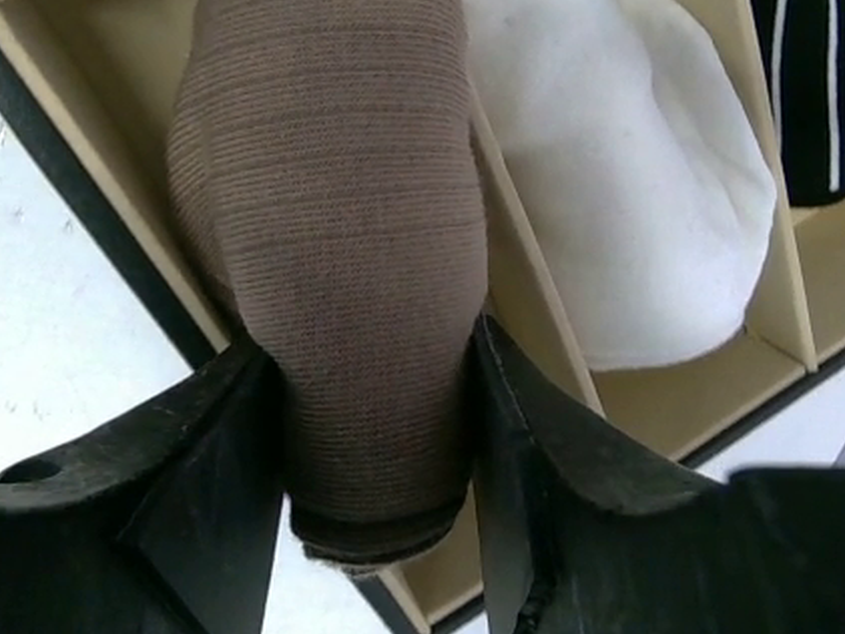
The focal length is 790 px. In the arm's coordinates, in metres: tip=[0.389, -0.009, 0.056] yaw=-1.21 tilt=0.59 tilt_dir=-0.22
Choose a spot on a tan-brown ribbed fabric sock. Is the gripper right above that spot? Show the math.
Tan-brown ribbed fabric sock: at (322, 167)
Where the gripper would land: (379, 330)
Gap right in the image ≈ -0.014 m
Gap up in the image ≈ 0.039 m
Image right, in the arm's axes = (cos(yaw), sin(yaw)) = (cos(-1.21), sin(-1.21)) = (0.353, -0.936)
Image up, in the arm's axes = (-sin(yaw), cos(yaw)) = (0.936, 0.353)
Move = gap right × image right + gap up × image up = -0.014 × (0.353, -0.936) + 0.039 × (0.936, 0.353) = (0.032, 0.027) m
New position = tip + move = (0.389, -0.009) + (0.032, 0.027) = (0.421, 0.018) m
Distance to move = √(0.032² + 0.027²) = 0.042 m
Lined up (within 0.02 m)? 0.042 ≥ 0.02, so no
